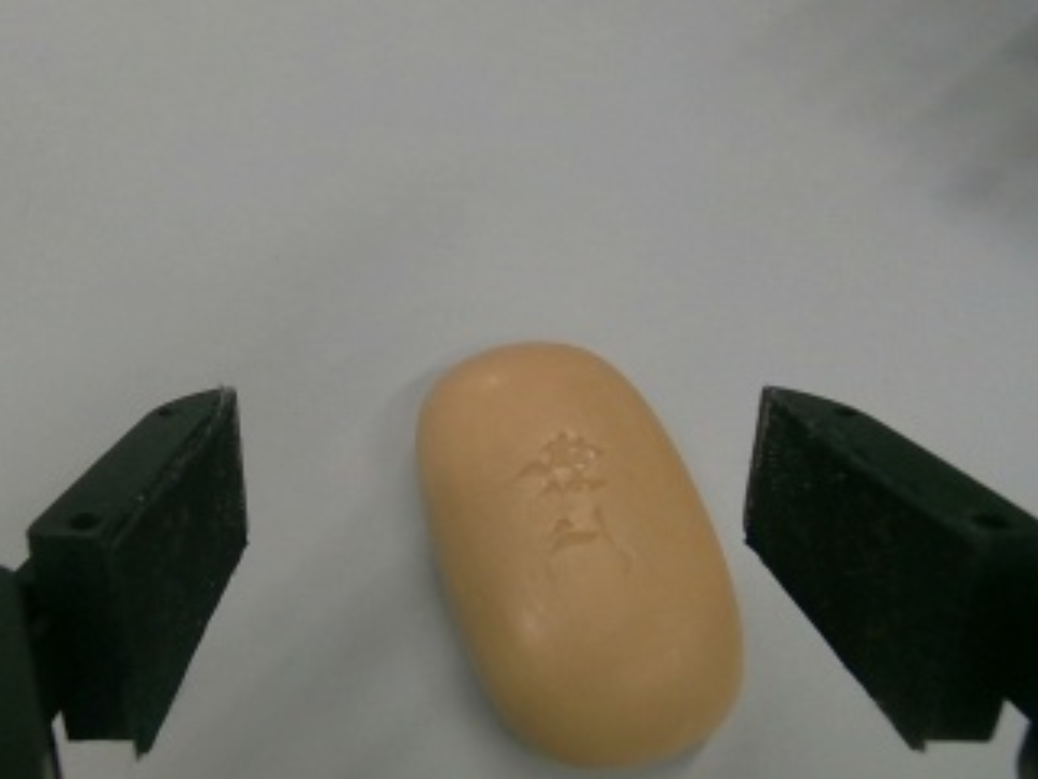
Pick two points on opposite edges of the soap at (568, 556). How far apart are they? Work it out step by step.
Physical span ≈ 5.6 cm
Opposite edges: (448, 602), (703, 506)
Span in pixels = √((703 - 448)² + (602 - 506)²) = 272 px
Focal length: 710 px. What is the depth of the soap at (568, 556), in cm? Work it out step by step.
Distance from the camera = focal length · physical span / span in pixels = 710 · 5.6 / 272 = 14.6 cm
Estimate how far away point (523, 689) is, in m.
0.13
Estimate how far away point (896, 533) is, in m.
0.07
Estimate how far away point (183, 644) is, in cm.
7.8
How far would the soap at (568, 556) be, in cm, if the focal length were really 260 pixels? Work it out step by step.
Distance from the camera = focal length · physical span / span in pixels = 260 · 5.6 / 272 = 5.4 cm
